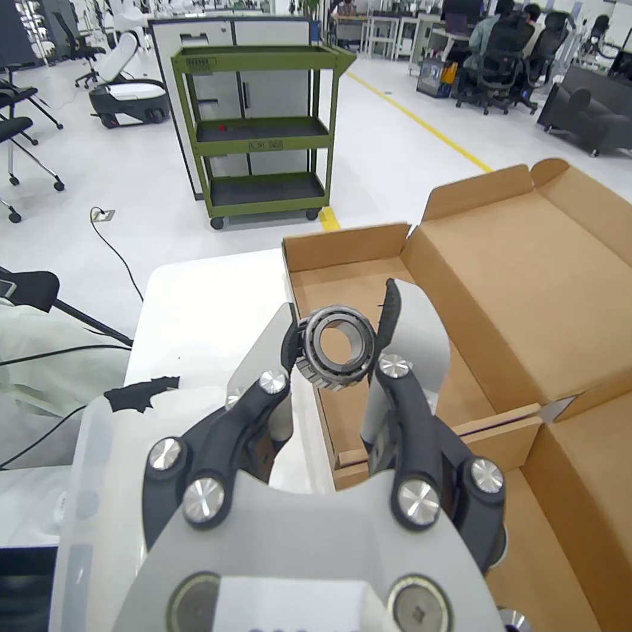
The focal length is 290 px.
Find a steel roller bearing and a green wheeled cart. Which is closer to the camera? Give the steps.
Steel roller bearing: pixel (326, 374), depth ≈ 11.5 cm
Green wheeled cart: pixel (249, 194), depth ≈ 151.9 cm
Depths: 11.5 < 151.9
Answer: steel roller bearing
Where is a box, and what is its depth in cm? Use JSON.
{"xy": [552, 286], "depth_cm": 33.9}
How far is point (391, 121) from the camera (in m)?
2.643
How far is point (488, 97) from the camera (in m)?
2.946
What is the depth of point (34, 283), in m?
0.704
